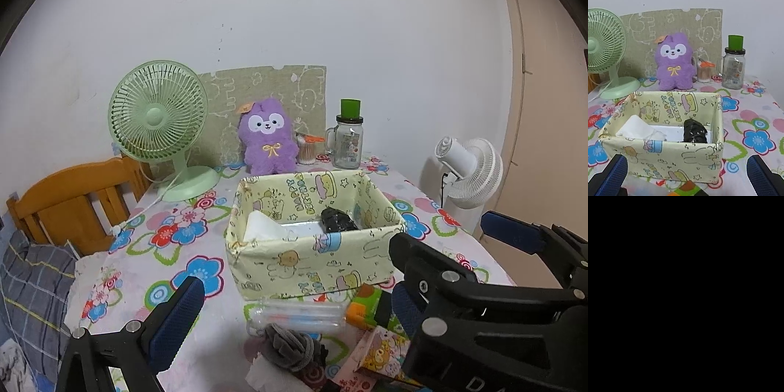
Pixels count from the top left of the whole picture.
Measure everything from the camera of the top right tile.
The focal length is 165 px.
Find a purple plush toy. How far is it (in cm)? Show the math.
Position in the image: (674, 62)
Edge pixels: (656, 63), (691, 60)
Size in pixels = √((691 - 656)² + (63 - 60)²) = 35 px
Real size ≈ 12.4 cm
Distance = focal length · real size / size in pixels = 165 · 12.4 / 35 = 58.5 cm
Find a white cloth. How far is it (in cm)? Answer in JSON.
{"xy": [640, 129], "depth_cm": 30.0}
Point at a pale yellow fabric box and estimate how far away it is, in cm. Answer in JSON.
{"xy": [661, 158], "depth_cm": 23.1}
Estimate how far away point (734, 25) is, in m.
0.56
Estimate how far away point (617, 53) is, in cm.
44.8
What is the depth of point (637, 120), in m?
0.32
